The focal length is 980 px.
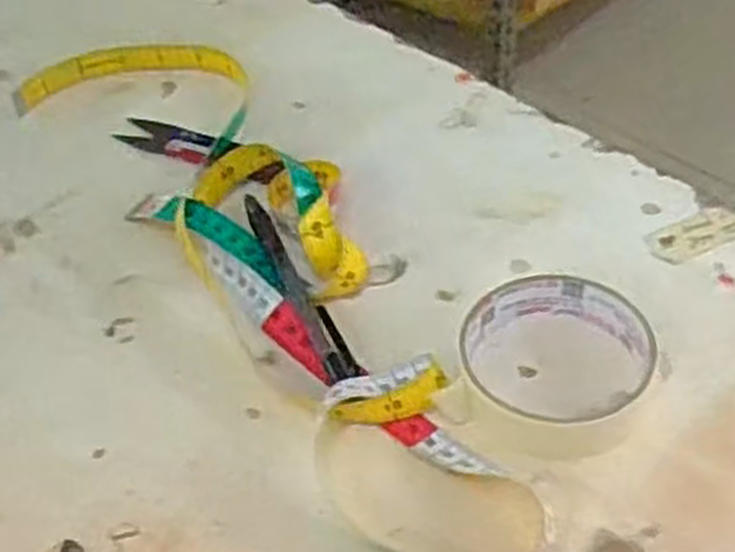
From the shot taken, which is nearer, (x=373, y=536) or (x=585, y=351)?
(x=373, y=536)

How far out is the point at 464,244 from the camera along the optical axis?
49.3 centimetres

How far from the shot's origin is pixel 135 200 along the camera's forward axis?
52.9 centimetres

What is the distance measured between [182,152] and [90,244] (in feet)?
0.271

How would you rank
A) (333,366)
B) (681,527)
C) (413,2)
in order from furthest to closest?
(413,2), (333,366), (681,527)

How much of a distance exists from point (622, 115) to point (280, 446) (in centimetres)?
176.9

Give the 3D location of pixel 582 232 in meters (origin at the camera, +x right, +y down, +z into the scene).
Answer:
(0.108, -0.022, 0.492)

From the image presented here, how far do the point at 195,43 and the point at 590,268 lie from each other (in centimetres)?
30.2

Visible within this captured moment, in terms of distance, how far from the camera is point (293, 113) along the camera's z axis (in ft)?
1.902

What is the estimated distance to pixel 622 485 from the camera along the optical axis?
1.282 feet

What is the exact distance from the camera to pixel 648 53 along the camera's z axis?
2032mm

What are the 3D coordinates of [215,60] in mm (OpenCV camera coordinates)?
(-94, -134, 611)

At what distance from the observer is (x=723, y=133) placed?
2068 mm

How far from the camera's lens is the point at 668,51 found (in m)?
2.040

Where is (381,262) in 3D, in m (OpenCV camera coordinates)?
(0.007, -0.006, 0.483)

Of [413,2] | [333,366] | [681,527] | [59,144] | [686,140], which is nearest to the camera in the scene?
[681,527]

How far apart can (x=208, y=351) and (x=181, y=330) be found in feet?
0.066

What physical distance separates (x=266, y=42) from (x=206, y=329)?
0.241 m

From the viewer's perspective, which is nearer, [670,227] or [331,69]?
[670,227]

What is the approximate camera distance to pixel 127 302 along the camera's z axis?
1.575 feet

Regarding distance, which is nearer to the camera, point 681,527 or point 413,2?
point 681,527

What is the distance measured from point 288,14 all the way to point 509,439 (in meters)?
0.364

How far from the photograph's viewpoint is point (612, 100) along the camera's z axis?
2030mm
